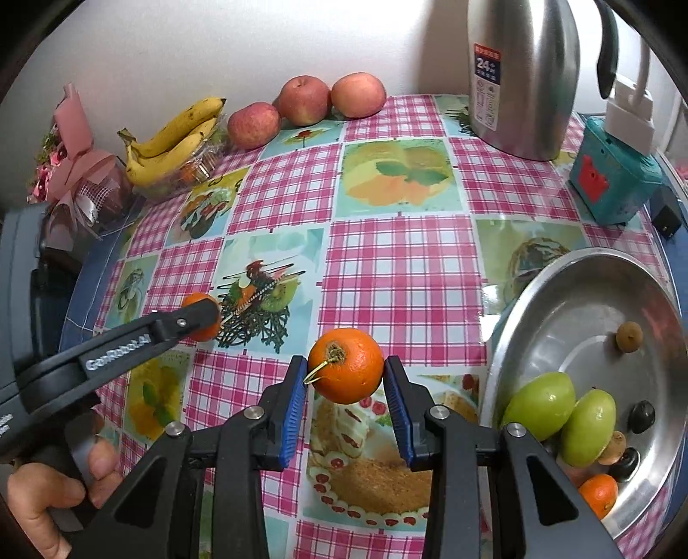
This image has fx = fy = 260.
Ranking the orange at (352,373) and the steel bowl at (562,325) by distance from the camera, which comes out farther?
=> the steel bowl
